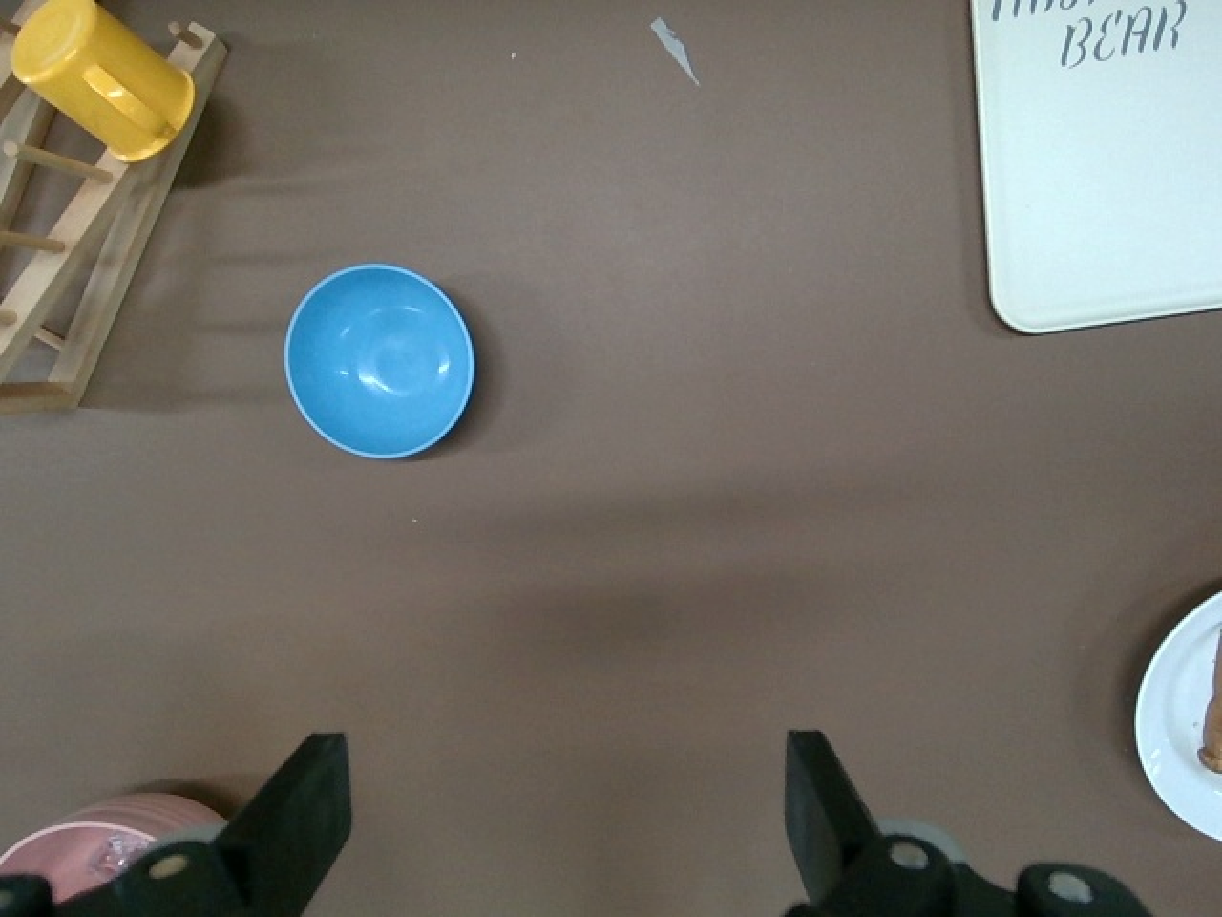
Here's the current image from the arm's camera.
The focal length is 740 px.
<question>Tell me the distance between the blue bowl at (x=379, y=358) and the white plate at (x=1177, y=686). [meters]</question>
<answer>0.649 meters</answer>
